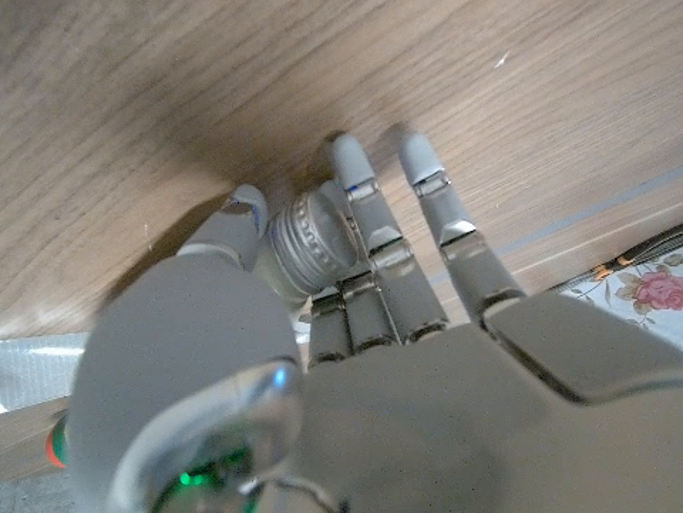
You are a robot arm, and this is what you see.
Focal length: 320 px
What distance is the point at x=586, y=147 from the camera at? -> 7.3 inches
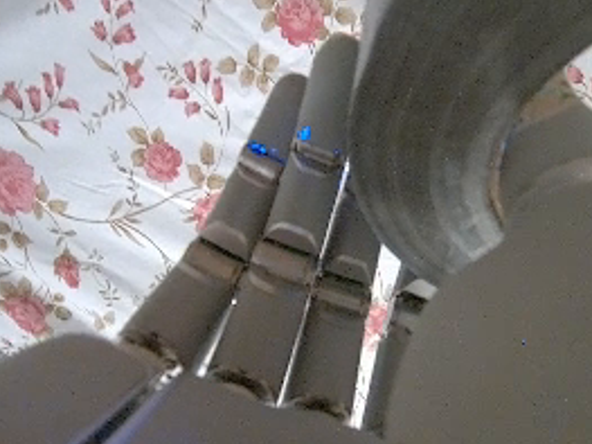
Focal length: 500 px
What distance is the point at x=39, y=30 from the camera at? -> 24.2 inches
